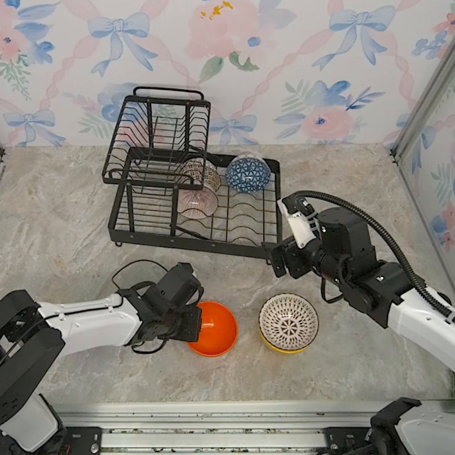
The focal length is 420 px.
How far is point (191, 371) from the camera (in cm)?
84.3
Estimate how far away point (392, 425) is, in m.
0.649
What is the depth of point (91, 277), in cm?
97.9
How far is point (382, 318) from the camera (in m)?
0.572
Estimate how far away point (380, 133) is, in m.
1.241
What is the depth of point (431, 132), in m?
1.129
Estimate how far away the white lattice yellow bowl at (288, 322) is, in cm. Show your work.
Actual span: about 12.4 cm
Opposite edges: (256, 322), (320, 322)
Span in the image = 320 - 256 = 64 px
Distance from the camera = focal length * actual span / span in the image = 420 * 12.4 / 64 = 81.4 cm
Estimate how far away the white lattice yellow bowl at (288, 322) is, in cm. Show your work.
Actual span: about 11.8 cm
Opposite edges: (288, 292), (288, 353)
Span in the image = 353 - 292 = 61 px
Distance from the camera = focal length * actual span / span in the image = 420 * 11.8 / 61 = 81.2 cm
